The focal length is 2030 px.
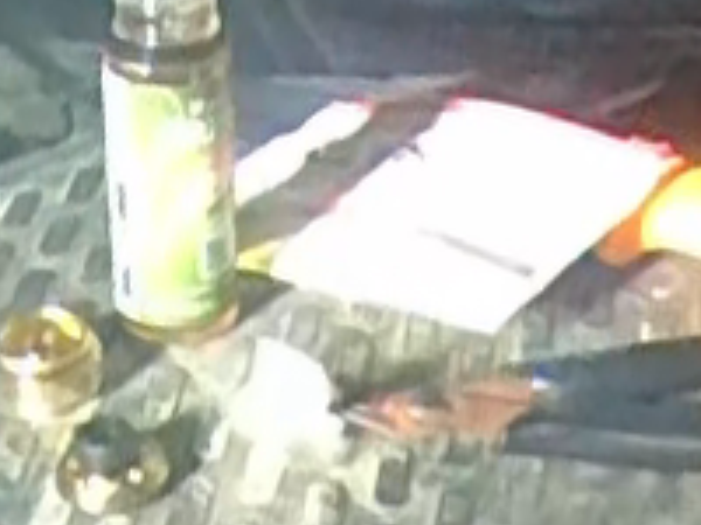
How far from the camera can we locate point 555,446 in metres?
0.44

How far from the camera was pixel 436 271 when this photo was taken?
1.584ft

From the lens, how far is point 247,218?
0.54 metres

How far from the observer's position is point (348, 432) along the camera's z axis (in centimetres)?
45.0

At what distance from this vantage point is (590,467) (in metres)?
0.44

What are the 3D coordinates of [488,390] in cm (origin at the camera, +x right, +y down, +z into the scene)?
(3.1, 2.9, 45.6)

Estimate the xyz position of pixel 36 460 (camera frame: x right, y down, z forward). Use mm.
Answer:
(-69, 44, 451)

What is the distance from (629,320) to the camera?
19.45 inches

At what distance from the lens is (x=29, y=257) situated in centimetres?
52.5

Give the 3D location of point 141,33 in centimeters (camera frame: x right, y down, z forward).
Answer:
(-4.7, -5.1, 45.2)

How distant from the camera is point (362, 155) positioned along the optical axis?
553 millimetres

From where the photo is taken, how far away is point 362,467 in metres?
0.45
